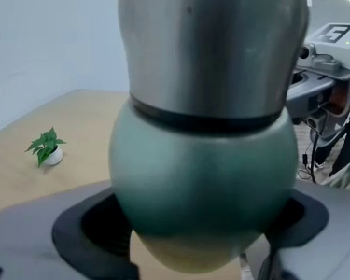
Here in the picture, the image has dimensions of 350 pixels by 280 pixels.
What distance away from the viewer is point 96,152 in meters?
0.477

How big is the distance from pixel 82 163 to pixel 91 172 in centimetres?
5.9

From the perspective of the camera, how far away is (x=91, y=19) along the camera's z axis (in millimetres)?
946

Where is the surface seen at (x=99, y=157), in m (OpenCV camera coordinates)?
(-0.249, 0.064, 0.460)

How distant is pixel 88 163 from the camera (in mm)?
433

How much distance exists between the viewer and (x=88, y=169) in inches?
16.35

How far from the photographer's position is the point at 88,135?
1.811ft

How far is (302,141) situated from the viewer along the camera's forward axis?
1830 millimetres

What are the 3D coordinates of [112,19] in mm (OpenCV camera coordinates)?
(-730, -1220, 1116)

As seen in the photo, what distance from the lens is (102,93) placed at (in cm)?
95.0

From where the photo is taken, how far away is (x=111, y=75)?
4.763ft

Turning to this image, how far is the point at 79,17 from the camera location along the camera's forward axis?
0.804 meters

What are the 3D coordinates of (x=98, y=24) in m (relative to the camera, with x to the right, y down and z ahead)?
(-0.830, -1.100, 1.042)
